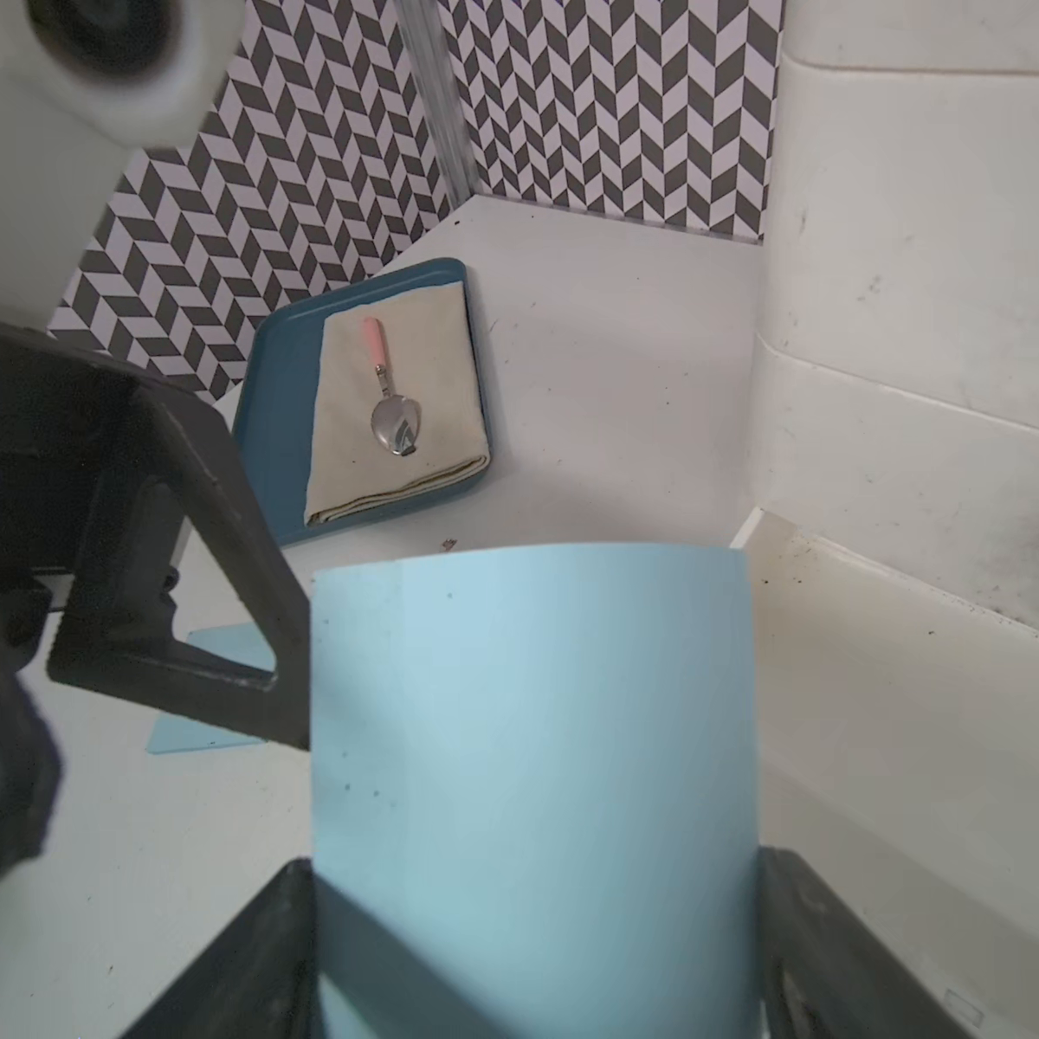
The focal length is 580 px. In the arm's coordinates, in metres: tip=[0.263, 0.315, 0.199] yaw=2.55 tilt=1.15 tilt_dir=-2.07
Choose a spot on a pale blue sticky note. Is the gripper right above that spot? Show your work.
Pale blue sticky note: at (538, 763)
Spot straight below the gripper: (504, 872)
Gap right in the image: about 0.011 m
Gap up in the image: about 0.006 m
Image right, in the arm's axes = (cos(yaw), sin(yaw)) = (cos(2.55), sin(2.55)) = (-0.830, 0.558)
Image up, in the arm's axes = (-sin(yaw), cos(yaw)) = (-0.558, -0.830)
Move = gap right * image right + gap up * image up = 0.011 * (-0.830, 0.558) + 0.006 * (-0.558, -0.830) = (-0.012, 0.001) m
New position = tip + move = (0.263, 0.315) + (-0.012, 0.001) = (0.251, 0.316) m
Distance to move = sqrt((-0.012)^2 + 0.001^2) = 0.012 m
Lined up (within 0.02 m)? 0.012 < 0.02, so yes
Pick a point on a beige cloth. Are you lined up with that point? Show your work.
Beige cloth: at (358, 478)
Spot straight below the gripper: (504, 872)
Gap right in the image: about -0.147 m
Gap up in the image: about 0.282 m
Image right, in the arm's axes = (cos(yaw), sin(yaw)) = (cos(2.55), sin(2.55)) = (-0.830, 0.558)
Image up, in the arm's axes = (-sin(yaw), cos(yaw)) = (-0.558, -0.830)
Move = gap right * image right + gap up * image up = -0.147 * (-0.830, 0.558) + 0.282 * (-0.558, -0.830) = (-0.035, -0.316) m
New position = tip + move = (0.263, 0.315) + (-0.035, -0.316) = (0.228, -0.001) m
Distance to move = sqrt((-0.035)^2 + (-0.316)^2) = 0.318 m
Lined up (within 0.02 m)? 0.318 >= 0.02, so no
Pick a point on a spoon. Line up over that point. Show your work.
Spoon: at (399, 409)
Spot straight below the gripper: (504, 872)
Gap right in the image: about -0.122 m
Gap up in the image: about 0.345 m
Image right, in the arm's axes = (cos(yaw), sin(yaw)) = (cos(2.55), sin(2.55)) = (-0.830, 0.558)
Image up, in the arm's axes = (-sin(yaw), cos(yaw)) = (-0.558, -0.830)
Move = gap right * image right + gap up * image up = -0.122 * (-0.830, 0.558) + 0.345 * (-0.558, -0.830) = (-0.091, -0.354) m
New position = tip + move = (0.263, 0.315) + (-0.091, -0.354) = (0.172, -0.039) m
Distance to move = sqrt((-0.091)^2 + (-0.354)^2) = 0.366 m
Lined up already (within 0.02 m)? 0.366 >= 0.02, so no
